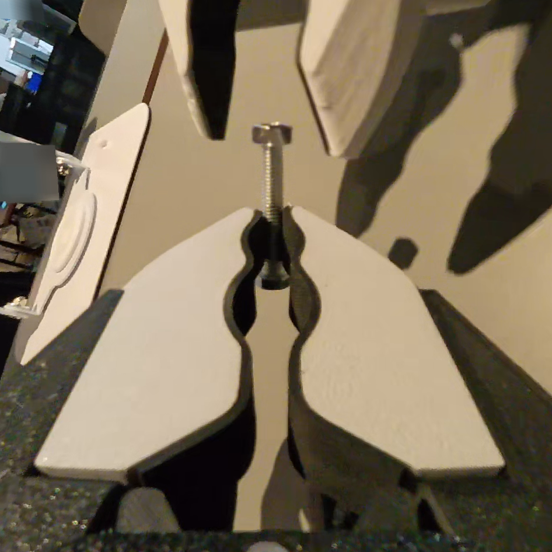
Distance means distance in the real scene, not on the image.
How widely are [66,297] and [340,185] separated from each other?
274 mm

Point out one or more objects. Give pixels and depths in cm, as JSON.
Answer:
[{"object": "silver bolt", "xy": [270, 180], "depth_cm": 11.9}, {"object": "silver nut", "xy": [271, 131], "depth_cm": 11.3}]

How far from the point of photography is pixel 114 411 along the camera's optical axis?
0.072m

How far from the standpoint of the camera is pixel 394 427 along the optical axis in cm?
7.1

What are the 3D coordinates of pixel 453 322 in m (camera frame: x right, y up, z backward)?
(0.034, -0.009, -0.091)

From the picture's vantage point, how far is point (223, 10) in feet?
0.395

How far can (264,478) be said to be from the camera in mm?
166

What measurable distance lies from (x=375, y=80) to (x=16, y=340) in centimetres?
45.5

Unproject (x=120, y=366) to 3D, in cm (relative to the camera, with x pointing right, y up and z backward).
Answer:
(-2.6, -1.5, -8.0)

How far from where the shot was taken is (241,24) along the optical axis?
138 millimetres

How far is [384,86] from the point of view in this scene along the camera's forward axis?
93 millimetres

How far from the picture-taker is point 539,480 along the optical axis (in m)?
0.065

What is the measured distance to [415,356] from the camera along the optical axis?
0.273ft
